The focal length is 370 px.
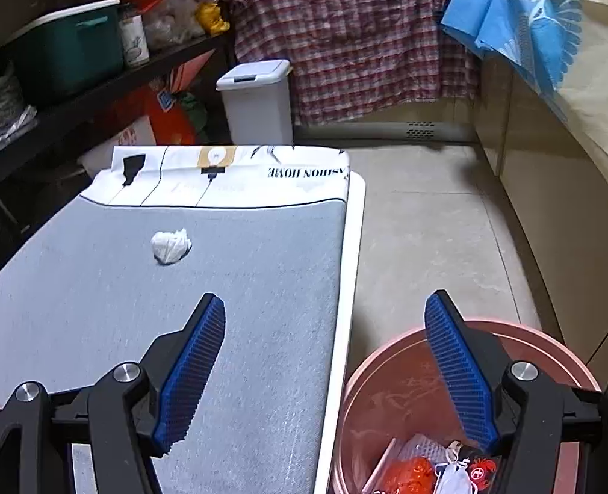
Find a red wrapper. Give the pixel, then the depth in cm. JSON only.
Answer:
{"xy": [408, 488], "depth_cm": 34.8}

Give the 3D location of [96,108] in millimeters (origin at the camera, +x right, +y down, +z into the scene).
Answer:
(-389, -246, 573)

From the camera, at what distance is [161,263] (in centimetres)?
40.3

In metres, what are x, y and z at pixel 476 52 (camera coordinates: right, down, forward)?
(0.487, -0.542, 0.858)

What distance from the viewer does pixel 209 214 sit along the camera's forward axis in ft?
1.54

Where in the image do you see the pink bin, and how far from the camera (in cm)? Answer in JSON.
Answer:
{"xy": [372, 392], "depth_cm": 33.0}

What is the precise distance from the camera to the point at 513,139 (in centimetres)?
72.5

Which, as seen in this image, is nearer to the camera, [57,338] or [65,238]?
[57,338]

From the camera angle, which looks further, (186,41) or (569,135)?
(186,41)

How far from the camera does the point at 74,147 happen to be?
2.201ft

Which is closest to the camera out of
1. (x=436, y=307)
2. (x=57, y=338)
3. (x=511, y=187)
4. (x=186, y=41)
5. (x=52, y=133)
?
(x=436, y=307)

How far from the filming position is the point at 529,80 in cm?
49.3

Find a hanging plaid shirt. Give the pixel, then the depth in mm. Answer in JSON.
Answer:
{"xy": [354, 18], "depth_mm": 977}

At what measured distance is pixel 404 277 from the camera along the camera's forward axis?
2.556 ft

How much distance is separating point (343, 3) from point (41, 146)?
93.9cm

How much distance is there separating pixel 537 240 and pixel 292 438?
607mm

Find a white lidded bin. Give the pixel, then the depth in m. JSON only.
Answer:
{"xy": [257, 103], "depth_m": 1.011}

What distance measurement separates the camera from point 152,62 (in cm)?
71.9

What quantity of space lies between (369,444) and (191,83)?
1131 mm

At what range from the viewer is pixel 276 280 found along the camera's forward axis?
0.36 meters

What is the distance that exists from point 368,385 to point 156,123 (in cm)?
83.2

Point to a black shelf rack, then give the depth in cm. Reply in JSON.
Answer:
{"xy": [68, 107], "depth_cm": 50.2}
